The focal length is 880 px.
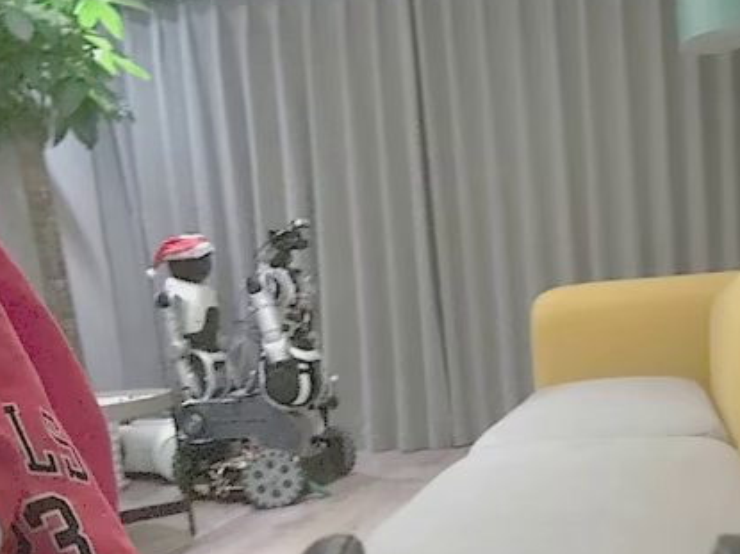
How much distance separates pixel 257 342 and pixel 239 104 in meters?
1.438

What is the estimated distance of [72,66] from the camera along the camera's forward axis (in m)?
3.615

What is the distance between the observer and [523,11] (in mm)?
3899

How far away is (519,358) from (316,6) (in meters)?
1.712

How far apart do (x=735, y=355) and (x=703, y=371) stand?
0.974m

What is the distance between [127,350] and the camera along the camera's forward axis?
4365mm

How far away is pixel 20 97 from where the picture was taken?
11.740ft

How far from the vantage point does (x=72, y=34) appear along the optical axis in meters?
3.604

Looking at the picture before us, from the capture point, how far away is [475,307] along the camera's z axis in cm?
389.3

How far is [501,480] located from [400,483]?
1949 mm

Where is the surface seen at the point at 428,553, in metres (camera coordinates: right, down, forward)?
(0.060, 0.296, 0.929)

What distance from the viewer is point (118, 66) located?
12.399 feet

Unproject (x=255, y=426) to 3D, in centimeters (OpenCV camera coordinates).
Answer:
(-40.8, 53.8, 324.8)

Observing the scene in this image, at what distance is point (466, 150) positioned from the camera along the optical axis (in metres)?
3.936

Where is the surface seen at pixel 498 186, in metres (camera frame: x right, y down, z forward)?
(0.552, -0.379, 3.883)

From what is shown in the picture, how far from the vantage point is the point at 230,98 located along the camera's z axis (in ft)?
14.008
